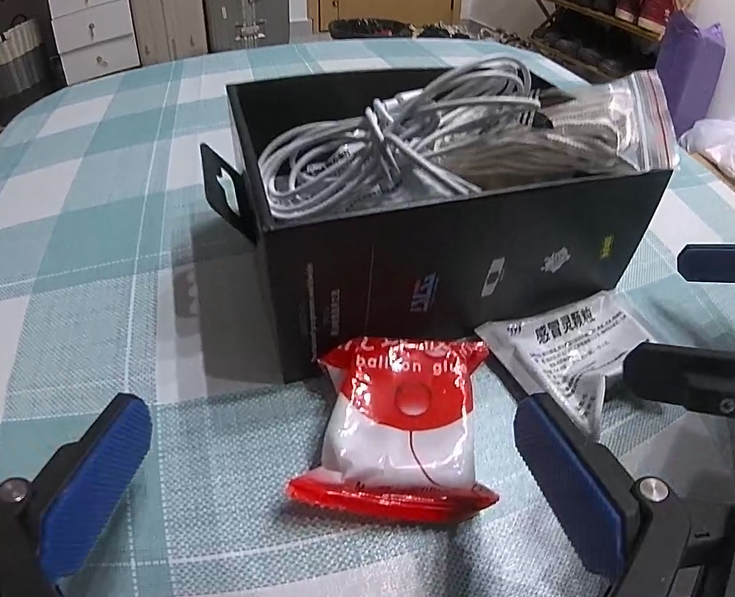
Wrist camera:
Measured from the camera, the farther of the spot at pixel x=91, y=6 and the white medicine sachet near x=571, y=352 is the spot at pixel x=91, y=6.
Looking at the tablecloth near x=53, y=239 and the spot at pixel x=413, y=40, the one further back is the spot at pixel x=413, y=40.
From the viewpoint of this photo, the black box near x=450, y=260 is 141 millimeters away.
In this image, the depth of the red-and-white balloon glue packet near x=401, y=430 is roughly 129 millimeters.
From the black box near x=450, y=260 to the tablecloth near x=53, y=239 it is 226 millimeters.
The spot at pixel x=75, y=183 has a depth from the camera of 250 millimeters.
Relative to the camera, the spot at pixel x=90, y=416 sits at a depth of 142 millimeters.
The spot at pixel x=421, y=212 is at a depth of 122 millimeters.
